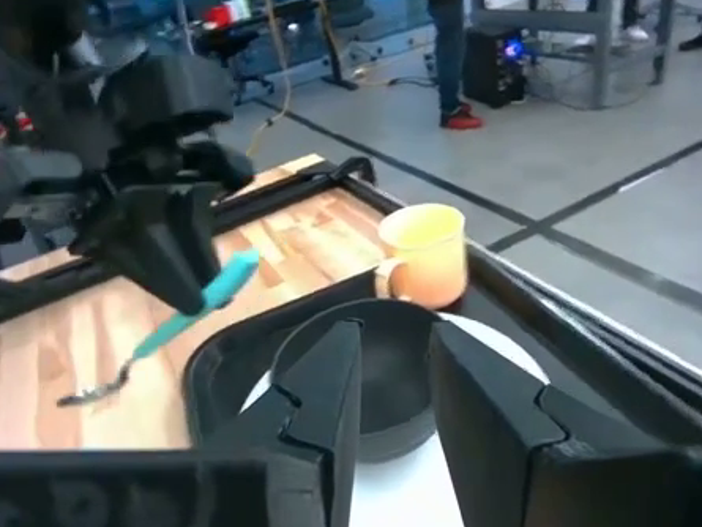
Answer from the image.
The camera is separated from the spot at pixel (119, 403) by 21 inches.
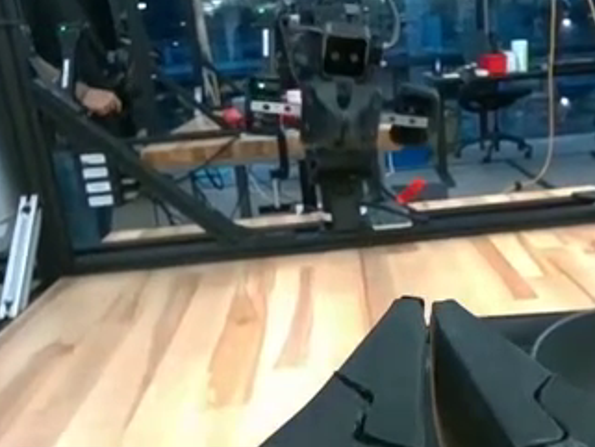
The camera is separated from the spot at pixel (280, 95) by 23 inches.
